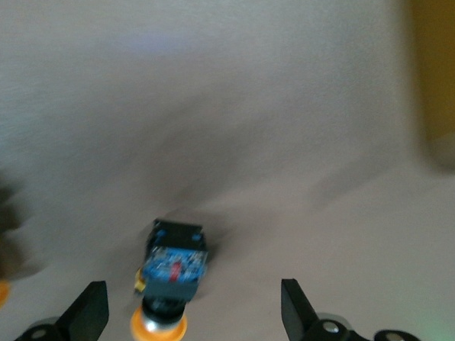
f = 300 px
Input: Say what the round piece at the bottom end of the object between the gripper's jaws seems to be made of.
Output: Plastic, possibly with some metal
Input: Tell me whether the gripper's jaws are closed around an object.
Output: No, they're open
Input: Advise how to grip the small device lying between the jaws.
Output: Gently, by the sides of its body
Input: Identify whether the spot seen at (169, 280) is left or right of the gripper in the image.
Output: left
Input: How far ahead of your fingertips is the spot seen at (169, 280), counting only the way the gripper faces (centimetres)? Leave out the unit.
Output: 1.5
